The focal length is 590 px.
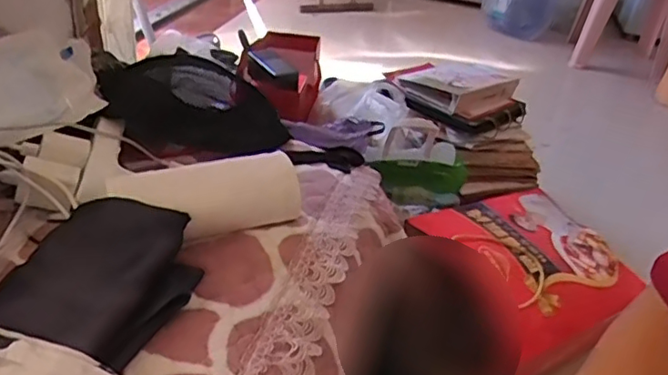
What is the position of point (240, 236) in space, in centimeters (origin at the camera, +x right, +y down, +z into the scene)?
(-9.6, 5.0, 61.1)

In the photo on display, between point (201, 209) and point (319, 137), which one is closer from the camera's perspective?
point (201, 209)

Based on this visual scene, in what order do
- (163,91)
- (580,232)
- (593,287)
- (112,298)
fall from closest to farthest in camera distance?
(112,298) < (163,91) < (593,287) < (580,232)

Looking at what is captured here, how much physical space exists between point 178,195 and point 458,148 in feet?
2.184

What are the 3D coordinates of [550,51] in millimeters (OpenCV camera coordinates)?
(737, -464, 2022)

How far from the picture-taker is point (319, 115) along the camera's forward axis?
1.100 m

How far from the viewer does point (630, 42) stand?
2419 millimetres

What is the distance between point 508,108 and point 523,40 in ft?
3.301

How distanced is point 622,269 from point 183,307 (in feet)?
2.562

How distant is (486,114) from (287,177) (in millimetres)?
643

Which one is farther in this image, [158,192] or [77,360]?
[158,192]

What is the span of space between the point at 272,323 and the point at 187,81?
0.389 m

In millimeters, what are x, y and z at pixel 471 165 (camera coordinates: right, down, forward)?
(270, -44, 1160)

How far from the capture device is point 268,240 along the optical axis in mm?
606

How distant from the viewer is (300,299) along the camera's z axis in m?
0.560

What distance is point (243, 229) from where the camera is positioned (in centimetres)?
61.8

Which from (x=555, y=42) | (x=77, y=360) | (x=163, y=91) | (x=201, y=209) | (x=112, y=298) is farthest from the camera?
(x=555, y=42)

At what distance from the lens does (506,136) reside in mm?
1143

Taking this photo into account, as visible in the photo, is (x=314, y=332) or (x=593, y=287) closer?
(x=314, y=332)

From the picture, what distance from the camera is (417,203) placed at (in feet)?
3.292

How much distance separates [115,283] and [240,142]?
0.358 meters

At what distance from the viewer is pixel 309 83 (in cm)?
110.3

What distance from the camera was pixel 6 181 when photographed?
590mm
